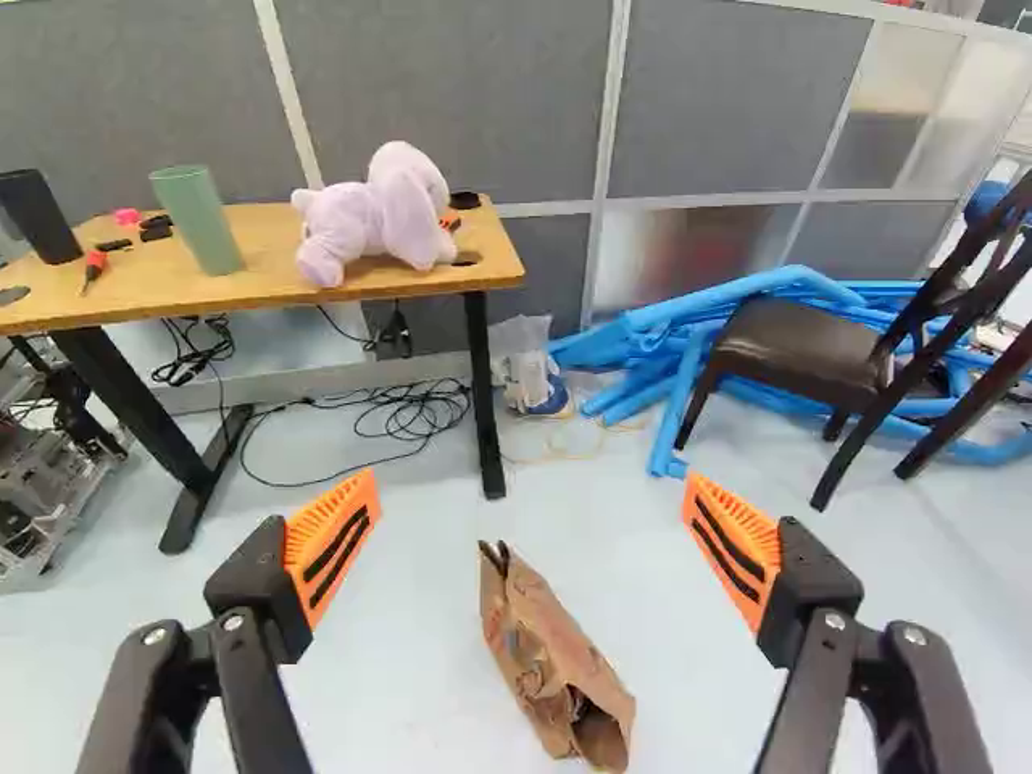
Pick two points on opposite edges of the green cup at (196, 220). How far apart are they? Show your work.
Real size ≈ 7.7 cm
Endpoints: (176, 228), (220, 212)
Size in pixels = √((220 − 176)² + (228 − 212)²) = 47 px
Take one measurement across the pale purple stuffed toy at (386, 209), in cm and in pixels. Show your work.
Real size ≈ 27.3 cm
Endpoints: (303, 224), (449, 198)
Size in pixels = √((449 − 303)² + (224 − 198)²) = 148 px
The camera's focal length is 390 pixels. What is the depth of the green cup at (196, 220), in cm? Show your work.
Distance from the camera = focal length × real size / size in pixels = 390 × 7.7 / 47 = 63.9 cm
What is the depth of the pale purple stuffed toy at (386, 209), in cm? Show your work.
Distance from the camera = focal length × real size / size in pixels = 390 × 27.3 / 148 = 71.9 cm
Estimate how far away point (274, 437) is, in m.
1.377
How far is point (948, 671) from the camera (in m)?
0.090
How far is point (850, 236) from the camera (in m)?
1.633
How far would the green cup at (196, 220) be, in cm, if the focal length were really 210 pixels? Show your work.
Distance from the camera = focal length × real size / size in pixels = 210 × 7.7 / 47 = 34.4 cm
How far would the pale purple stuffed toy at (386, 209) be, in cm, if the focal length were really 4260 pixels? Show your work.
Distance from the camera = focal length × real size / size in pixels = 4260 × 27.3 / 148 = 785.8 cm
